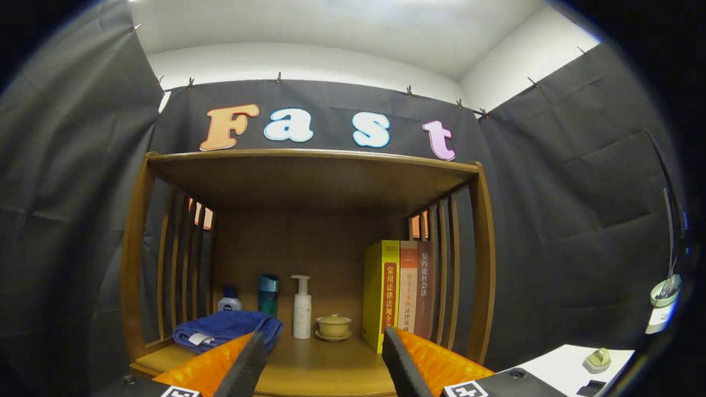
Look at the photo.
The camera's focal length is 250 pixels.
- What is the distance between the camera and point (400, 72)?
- 214.3 cm
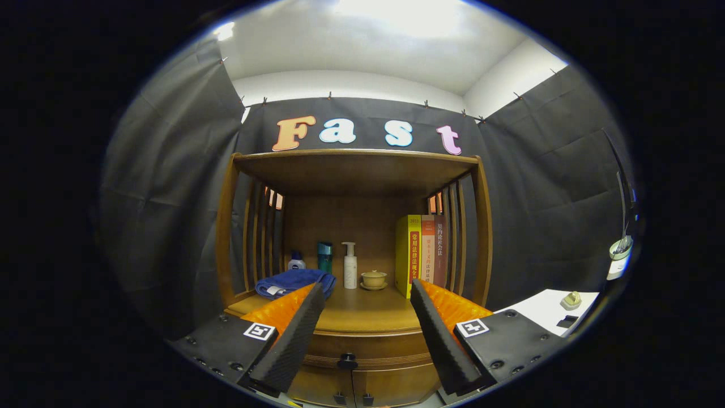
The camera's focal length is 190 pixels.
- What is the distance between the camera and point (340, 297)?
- 49.9 cm
